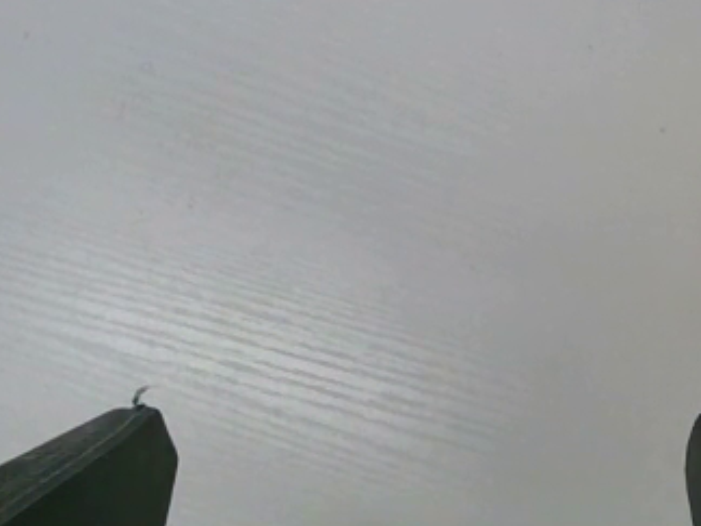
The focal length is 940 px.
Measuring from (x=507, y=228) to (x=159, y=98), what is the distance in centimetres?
12.6

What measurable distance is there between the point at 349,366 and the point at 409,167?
7.3 cm

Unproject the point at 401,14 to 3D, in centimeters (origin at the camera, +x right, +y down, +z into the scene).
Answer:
(1.9, -8.9, 34.4)

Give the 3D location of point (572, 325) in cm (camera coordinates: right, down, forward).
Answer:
(7.8, 2.2, 32.4)

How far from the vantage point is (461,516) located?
305 mm

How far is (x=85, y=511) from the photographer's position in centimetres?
11.9

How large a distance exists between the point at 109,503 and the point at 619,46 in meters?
0.28

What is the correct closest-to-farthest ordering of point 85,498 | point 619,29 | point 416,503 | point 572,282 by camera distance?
point 85,498 < point 416,503 < point 572,282 < point 619,29

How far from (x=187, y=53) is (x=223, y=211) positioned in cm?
5.7

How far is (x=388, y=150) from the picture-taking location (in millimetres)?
331

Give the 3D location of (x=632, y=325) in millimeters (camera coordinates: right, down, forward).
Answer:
(101, 22, 327)

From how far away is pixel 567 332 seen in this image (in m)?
0.32

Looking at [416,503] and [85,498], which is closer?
[85,498]

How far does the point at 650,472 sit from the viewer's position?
0.32 meters

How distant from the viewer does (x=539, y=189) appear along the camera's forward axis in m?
0.33

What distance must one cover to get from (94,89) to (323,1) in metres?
0.09

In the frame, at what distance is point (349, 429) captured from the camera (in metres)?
0.31

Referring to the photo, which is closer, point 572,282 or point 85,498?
point 85,498

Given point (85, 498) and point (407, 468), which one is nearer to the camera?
point (85, 498)

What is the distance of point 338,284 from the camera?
319 millimetres

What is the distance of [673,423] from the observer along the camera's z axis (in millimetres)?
320

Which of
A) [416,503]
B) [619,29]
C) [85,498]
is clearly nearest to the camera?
[85,498]

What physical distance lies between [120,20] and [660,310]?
8.37 inches
